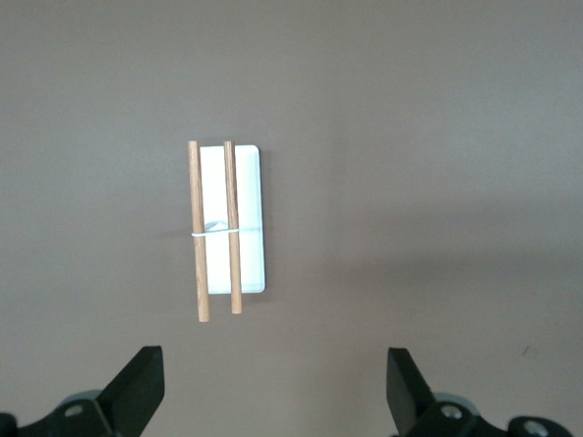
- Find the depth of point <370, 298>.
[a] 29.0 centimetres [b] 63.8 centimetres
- b
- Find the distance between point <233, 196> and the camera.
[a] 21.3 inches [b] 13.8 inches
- a
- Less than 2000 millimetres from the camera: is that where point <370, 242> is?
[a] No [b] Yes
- b
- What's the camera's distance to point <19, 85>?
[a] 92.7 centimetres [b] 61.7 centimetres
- b
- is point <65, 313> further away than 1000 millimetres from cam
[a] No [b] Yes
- a
